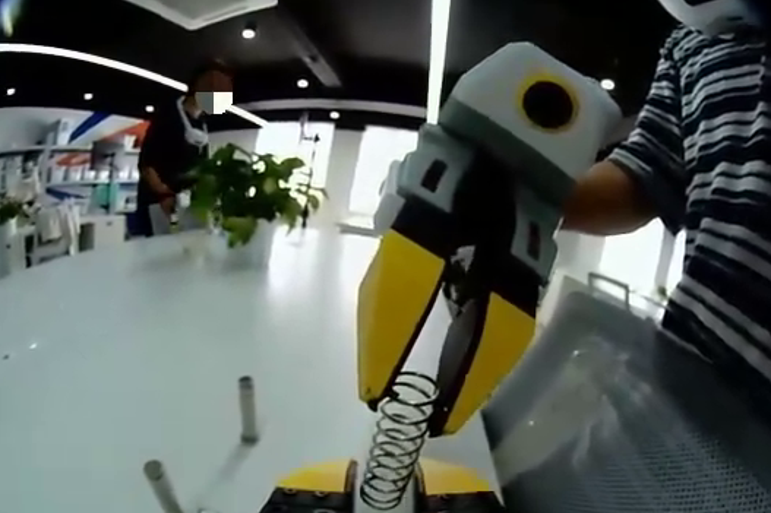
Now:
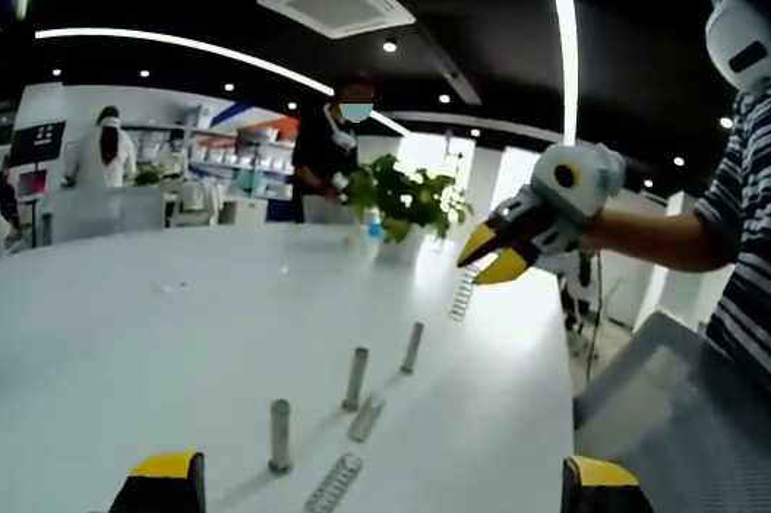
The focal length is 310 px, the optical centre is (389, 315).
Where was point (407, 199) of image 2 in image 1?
[251, 192]
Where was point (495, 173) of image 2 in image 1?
[355, 154]
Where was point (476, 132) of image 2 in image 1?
[335, 114]
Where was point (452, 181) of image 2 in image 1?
[300, 164]
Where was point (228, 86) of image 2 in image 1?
[87, 95]
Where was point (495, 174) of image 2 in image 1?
[355, 155]
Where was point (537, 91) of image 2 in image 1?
[400, 67]
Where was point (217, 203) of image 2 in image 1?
[74, 228]
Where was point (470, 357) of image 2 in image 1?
[337, 387]
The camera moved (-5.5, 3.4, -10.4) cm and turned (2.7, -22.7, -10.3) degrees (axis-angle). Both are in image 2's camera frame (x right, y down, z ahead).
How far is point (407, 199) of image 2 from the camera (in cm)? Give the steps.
Same point in image 1: (251, 192)
Lens distortion: too large to triangulate
Depth ≈ 87.7 cm
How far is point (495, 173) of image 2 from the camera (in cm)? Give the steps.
Same point in image 1: (355, 154)
Lens distortion: too large to triangulate
Depth ≈ 455.9 cm
